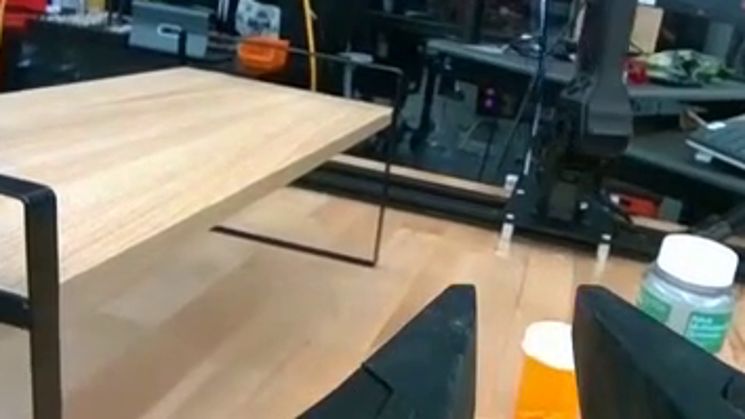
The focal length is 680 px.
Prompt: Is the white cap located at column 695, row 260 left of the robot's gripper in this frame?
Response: No.

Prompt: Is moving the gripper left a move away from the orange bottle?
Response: Yes.

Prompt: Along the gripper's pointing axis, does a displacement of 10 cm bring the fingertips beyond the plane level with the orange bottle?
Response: No.

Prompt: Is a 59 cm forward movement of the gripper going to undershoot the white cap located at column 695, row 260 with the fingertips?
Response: No.

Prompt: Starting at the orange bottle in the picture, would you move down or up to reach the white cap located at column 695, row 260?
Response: Up.

